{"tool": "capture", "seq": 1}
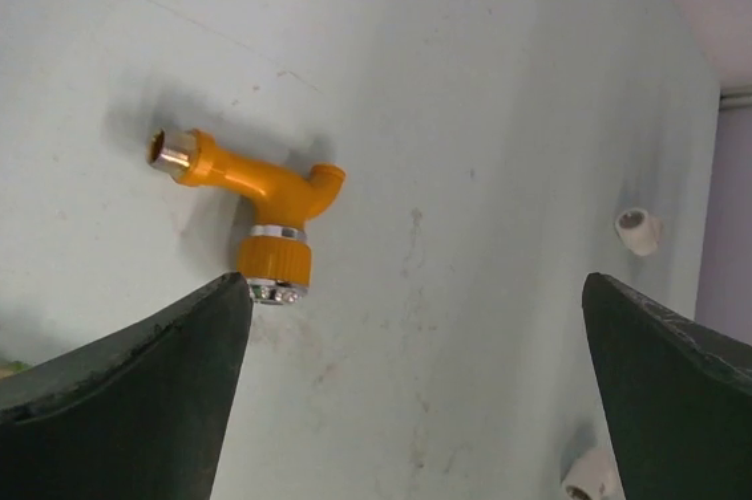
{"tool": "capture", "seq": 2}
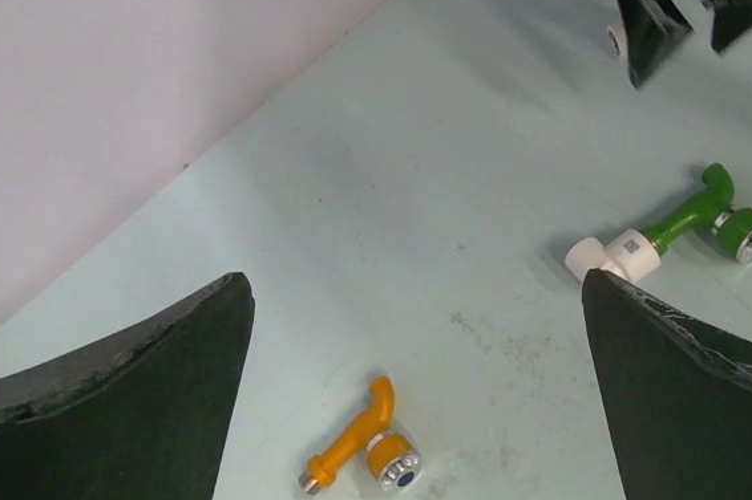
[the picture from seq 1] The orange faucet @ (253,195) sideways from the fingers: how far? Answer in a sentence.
My estimate is 0.082 m left.
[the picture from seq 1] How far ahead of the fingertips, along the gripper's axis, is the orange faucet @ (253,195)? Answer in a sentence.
The orange faucet @ (253,195) is 0.110 m ahead.
